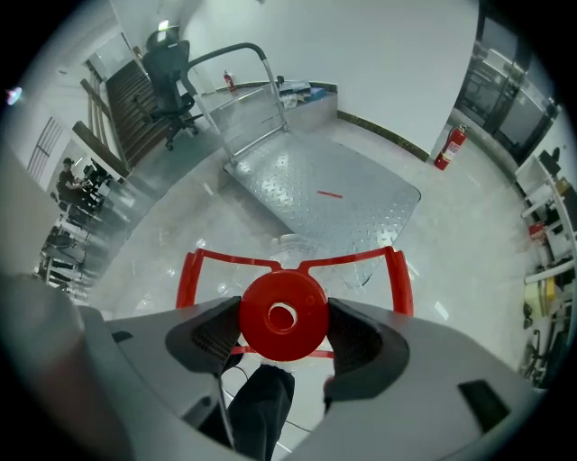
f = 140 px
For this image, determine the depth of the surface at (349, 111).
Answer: about 1.085 metres
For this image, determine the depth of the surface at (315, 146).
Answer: about 0.773 metres
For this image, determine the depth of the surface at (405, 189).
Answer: about 0.568 metres
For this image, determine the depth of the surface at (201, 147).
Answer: about 0.845 metres
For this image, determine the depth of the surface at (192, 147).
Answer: about 0.836 metres
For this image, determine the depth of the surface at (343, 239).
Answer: about 0.521 metres
